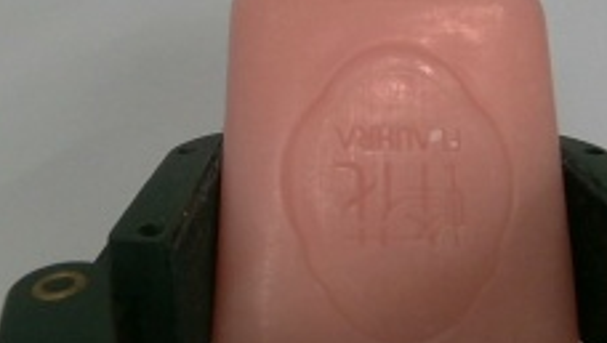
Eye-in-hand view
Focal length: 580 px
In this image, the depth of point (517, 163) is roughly 0.075 m.
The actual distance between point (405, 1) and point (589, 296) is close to 0.047 m.
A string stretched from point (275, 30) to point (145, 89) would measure 0.083 m.
